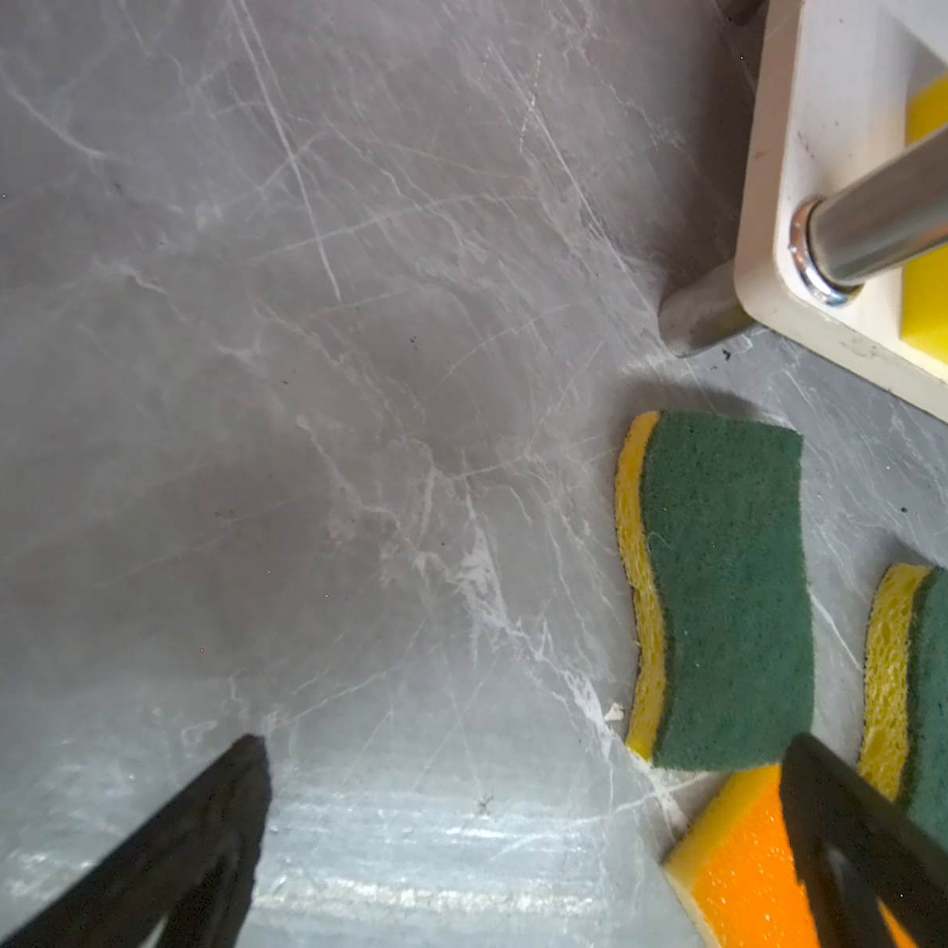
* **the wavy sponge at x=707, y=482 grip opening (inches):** 2.6
